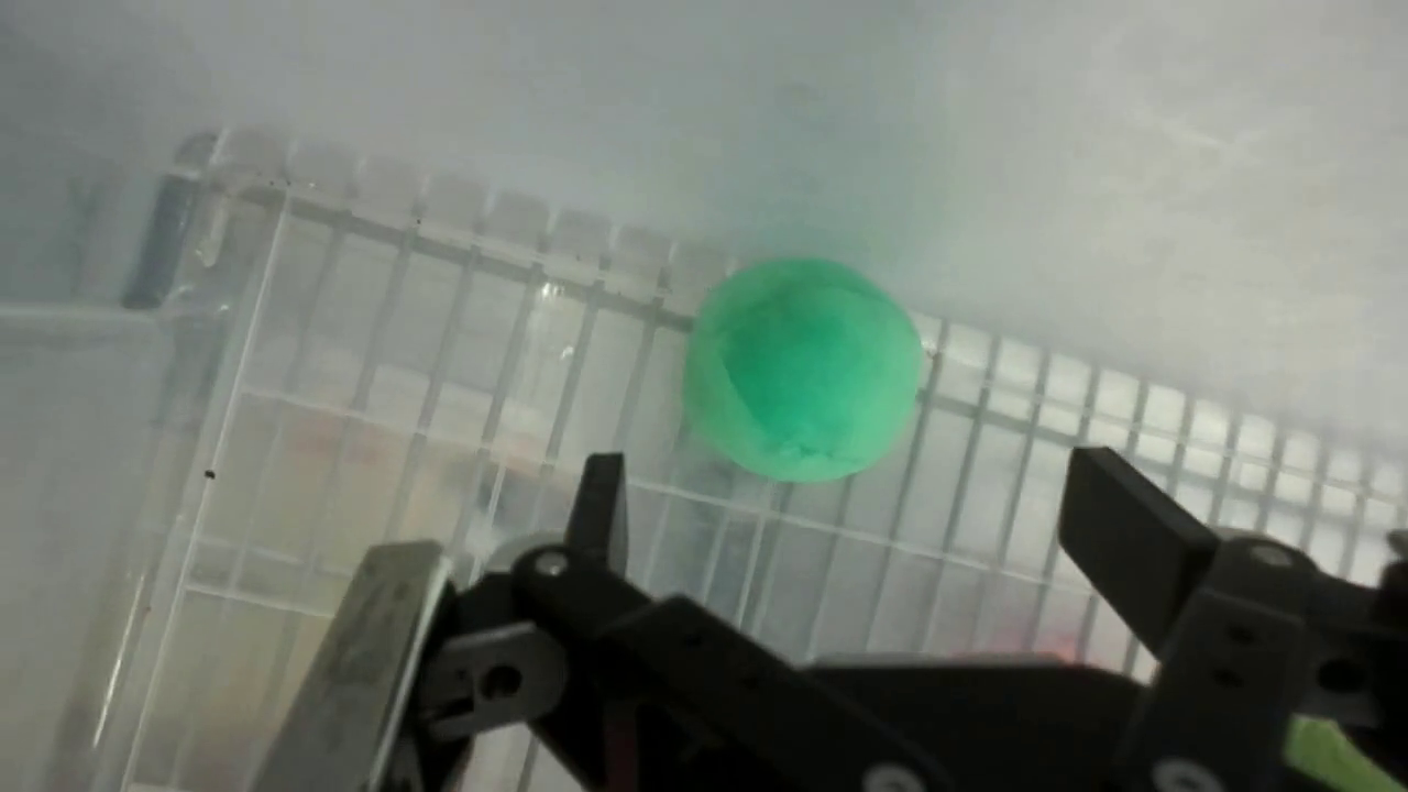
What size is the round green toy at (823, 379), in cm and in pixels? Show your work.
Real size ≈ 6.2 cm
Edges: (694, 322), (908, 418)
Size in the image = √((908 − 694)² + (418 − 322)²) = 235 px
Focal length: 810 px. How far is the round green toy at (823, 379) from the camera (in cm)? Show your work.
Depth = focal length × real size ÷ size in the image = 810 × 6.2 ÷ 235 = 21.4 cm
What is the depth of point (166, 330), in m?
0.240
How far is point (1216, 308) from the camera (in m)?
0.221
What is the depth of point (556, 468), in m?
0.259
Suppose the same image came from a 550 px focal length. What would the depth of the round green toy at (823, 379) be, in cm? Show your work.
Depth = focal length × real size ÷ size in the image = 550 × 6.2 ÷ 235 = 14.5 cm
